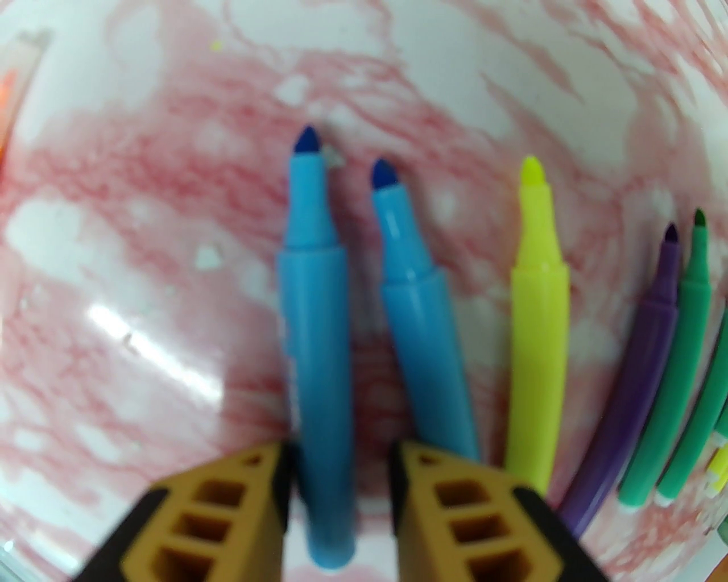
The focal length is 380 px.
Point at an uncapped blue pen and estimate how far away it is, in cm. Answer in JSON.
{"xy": [316, 319], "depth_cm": 7.7}
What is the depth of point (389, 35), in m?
0.081
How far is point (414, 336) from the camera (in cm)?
7.9
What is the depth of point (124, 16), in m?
0.076
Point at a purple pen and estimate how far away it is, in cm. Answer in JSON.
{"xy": [641, 352], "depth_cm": 8.8}
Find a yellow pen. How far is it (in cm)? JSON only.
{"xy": [537, 319], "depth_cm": 8.0}
